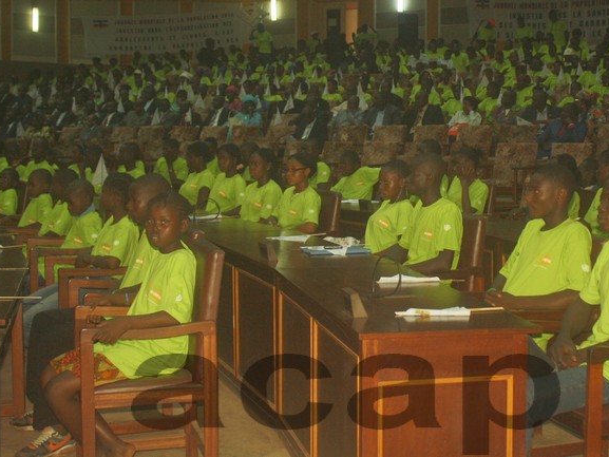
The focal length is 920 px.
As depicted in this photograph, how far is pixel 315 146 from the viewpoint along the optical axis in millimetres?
11054

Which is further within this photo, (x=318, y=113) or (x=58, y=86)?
(x=58, y=86)

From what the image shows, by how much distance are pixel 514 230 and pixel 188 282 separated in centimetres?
277

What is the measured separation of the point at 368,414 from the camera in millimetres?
2842

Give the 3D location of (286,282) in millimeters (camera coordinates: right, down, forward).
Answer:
(-78, 234, 3995)

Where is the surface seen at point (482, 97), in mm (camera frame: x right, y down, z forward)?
(2606, -1912, 13434)

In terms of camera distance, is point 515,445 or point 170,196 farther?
point 170,196

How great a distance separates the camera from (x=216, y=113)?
15715 mm

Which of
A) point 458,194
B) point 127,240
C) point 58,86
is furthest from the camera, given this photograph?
point 58,86

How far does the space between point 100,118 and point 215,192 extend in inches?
381

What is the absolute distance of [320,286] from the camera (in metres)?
3.68

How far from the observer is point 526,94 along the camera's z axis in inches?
529

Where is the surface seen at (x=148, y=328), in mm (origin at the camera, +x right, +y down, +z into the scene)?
(-581, 373, 3432)

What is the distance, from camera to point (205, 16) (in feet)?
71.7

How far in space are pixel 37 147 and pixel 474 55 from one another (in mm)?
8666

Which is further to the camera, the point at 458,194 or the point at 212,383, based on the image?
the point at 458,194

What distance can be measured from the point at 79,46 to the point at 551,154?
67.8 feet

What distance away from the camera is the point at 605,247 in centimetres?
346

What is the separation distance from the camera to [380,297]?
132 inches

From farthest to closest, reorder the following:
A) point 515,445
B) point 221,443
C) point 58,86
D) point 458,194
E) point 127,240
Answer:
point 58,86
point 458,194
point 127,240
point 221,443
point 515,445

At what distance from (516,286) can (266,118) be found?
1134 cm

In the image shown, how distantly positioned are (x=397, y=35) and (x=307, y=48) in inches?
151

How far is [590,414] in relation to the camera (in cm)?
306
